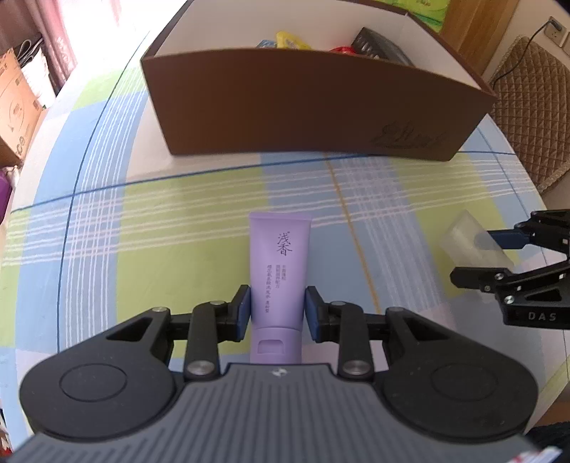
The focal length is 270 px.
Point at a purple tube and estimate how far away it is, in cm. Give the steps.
Pixel: (279, 264)
Edge pixels: (250, 287), (305, 287)
Size in pixels = 305 - 250 = 55 px
Real size ≈ 3.1 cm
Depth = focal length * real size / size in pixels = 270 * 3.1 / 55 = 15.2 cm
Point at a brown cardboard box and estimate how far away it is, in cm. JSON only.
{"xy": [321, 107], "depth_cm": 21.7}
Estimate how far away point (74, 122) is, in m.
0.286
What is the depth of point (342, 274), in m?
0.220
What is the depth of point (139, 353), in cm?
6.1
